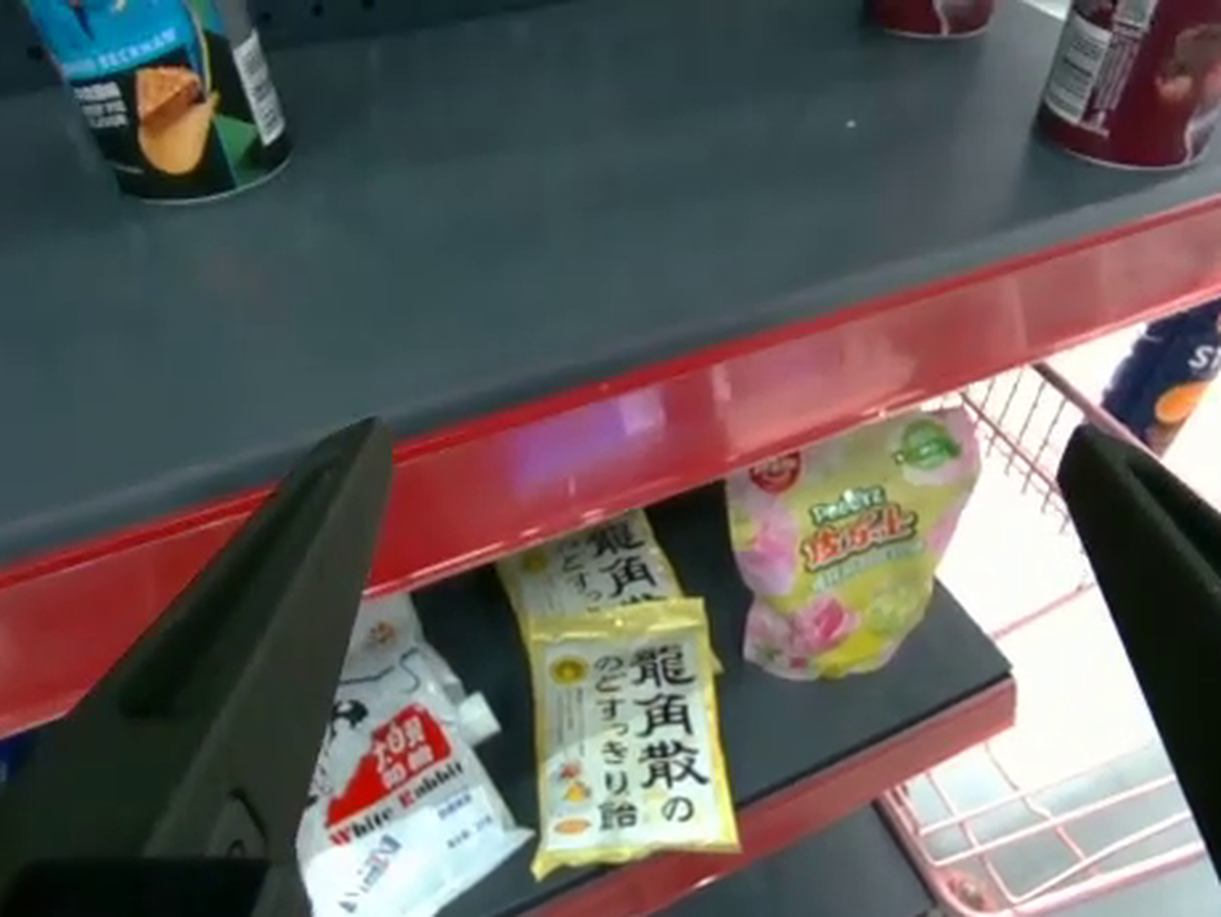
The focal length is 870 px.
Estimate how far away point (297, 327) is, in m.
0.269
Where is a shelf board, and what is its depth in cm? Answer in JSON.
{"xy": [652, 234], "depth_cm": 30.2}
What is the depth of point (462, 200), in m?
0.324
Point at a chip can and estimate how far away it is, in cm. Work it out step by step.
Pixel: (157, 56)
Edge pixels: (84, 111), (260, 53)
Size in pixels = sqrt((260 - 84)^2 + (111 - 53)^2) = 185 px
Physical size: about 6.4 cm
Distance from the camera = focal length * physical size / size in pixels = 870 * 6.4 / 185 = 30.1 cm
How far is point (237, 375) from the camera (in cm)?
25.3
